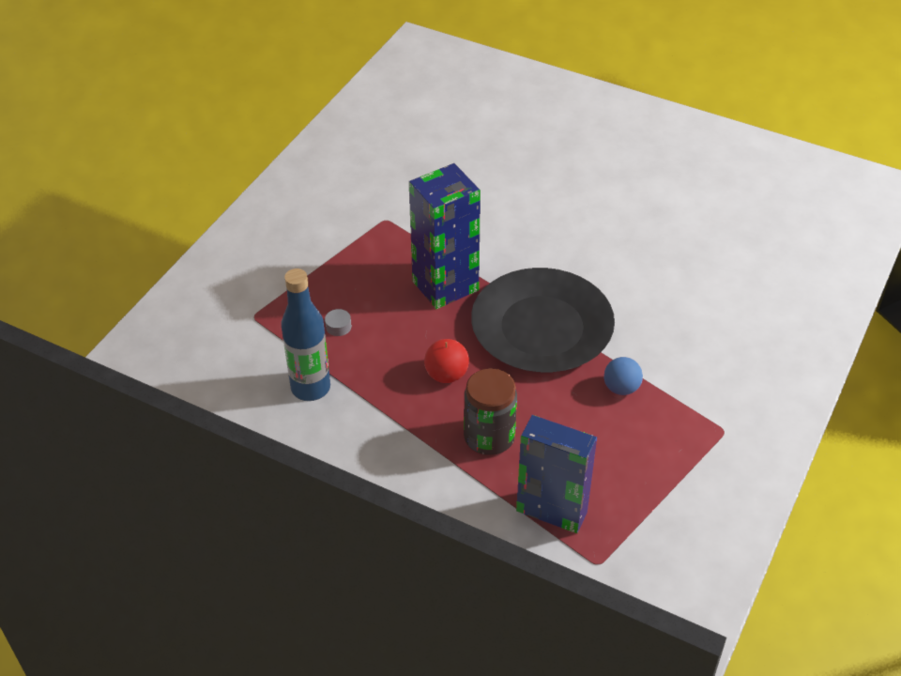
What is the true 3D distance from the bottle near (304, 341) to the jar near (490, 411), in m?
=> 0.28m.
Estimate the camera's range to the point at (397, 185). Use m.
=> 2.20m.
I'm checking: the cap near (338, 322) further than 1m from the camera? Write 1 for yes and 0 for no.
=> 1
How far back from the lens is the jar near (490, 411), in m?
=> 1.73m.
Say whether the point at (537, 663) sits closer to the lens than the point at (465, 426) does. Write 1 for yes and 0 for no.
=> 1
